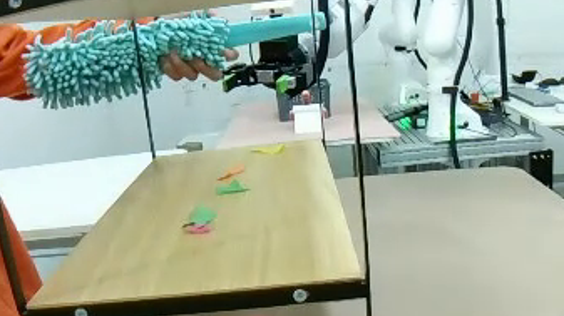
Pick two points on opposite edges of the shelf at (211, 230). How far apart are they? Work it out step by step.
Actual span ≈ 19.6 cm
Endpoints: (77, 243), (345, 218)
Span in pixels = √((345 - 77)² + (243 - 218)²) = 269 px
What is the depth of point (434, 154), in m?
2.036
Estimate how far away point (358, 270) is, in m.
0.339
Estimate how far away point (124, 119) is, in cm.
365.2
